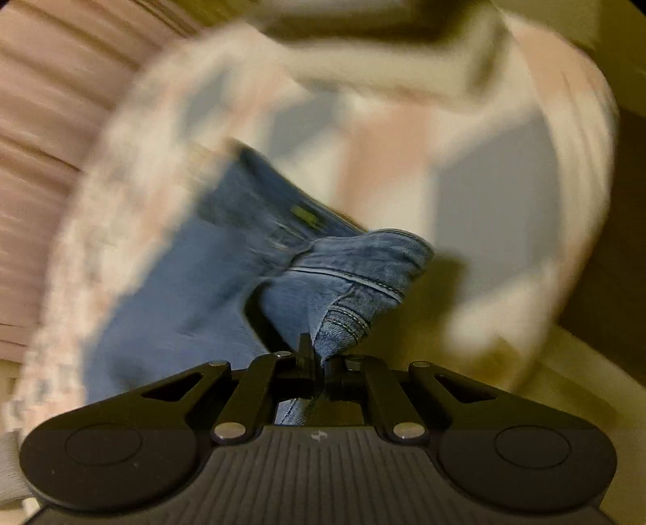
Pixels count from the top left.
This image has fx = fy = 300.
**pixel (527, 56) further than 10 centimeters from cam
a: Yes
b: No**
a: Yes

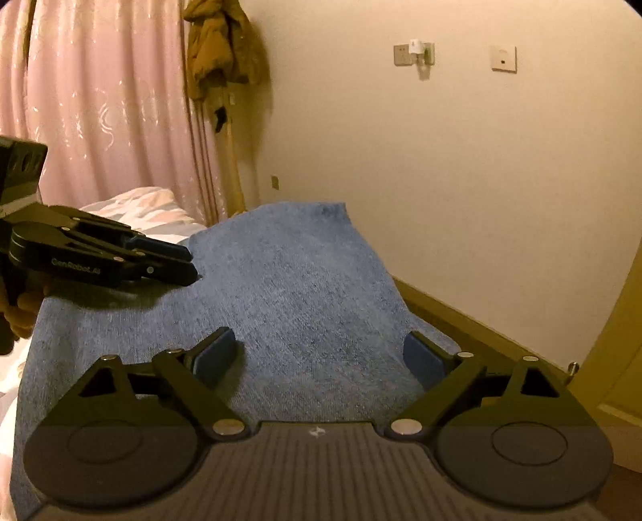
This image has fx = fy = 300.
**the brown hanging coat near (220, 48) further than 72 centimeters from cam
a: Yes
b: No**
a: Yes

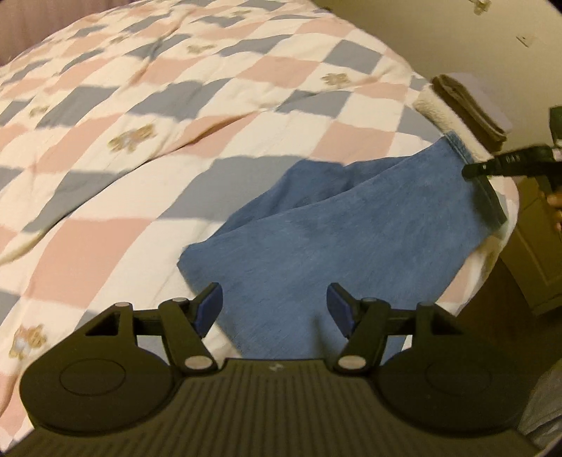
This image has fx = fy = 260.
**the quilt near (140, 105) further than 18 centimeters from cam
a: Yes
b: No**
a: Yes

